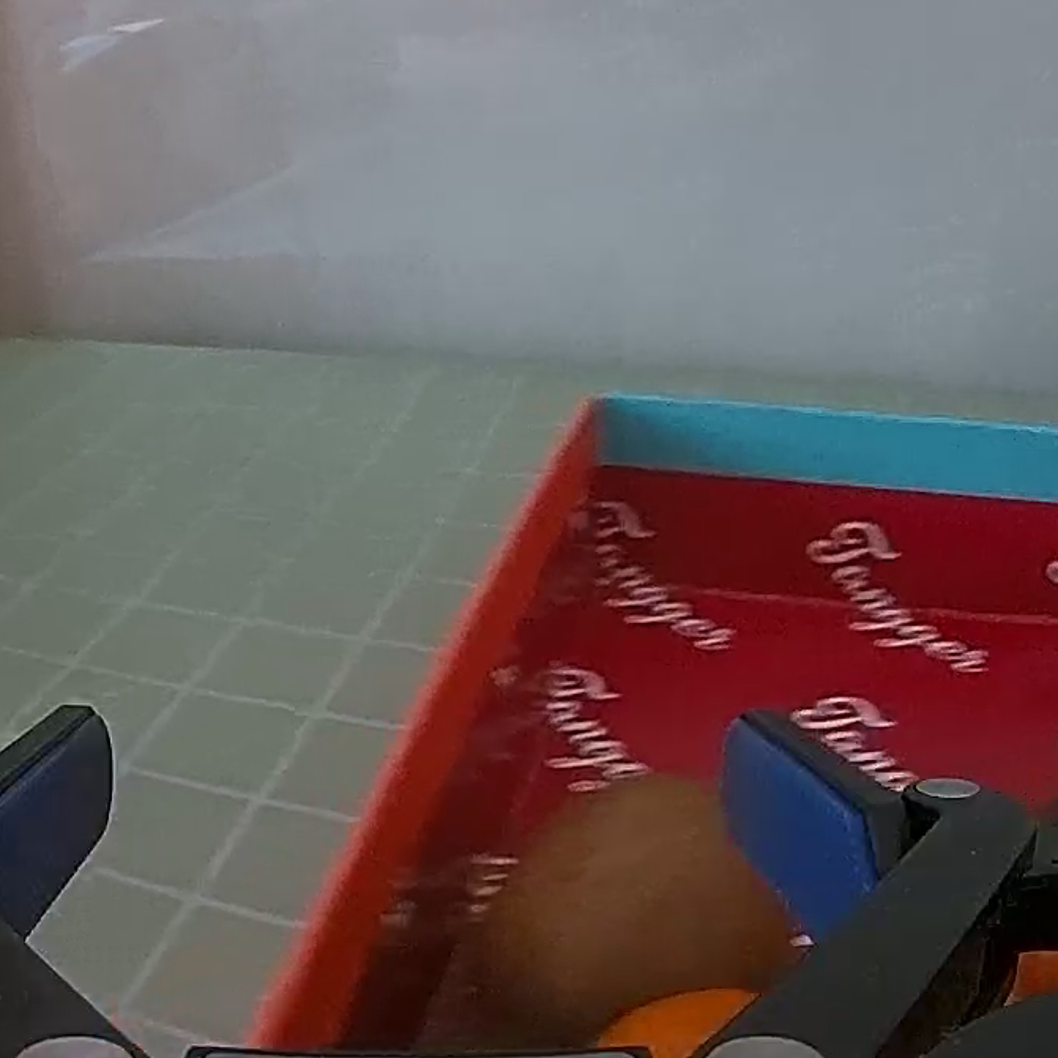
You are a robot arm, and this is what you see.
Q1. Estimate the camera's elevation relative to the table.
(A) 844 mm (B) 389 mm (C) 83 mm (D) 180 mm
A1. (D) 180 mm

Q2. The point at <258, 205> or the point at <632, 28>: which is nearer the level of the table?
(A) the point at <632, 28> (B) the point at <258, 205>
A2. (B) the point at <258, 205>

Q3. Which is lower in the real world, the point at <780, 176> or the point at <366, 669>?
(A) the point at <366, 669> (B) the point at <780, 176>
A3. (A) the point at <366, 669>

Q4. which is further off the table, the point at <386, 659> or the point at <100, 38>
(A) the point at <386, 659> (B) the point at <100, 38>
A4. (B) the point at <100, 38>

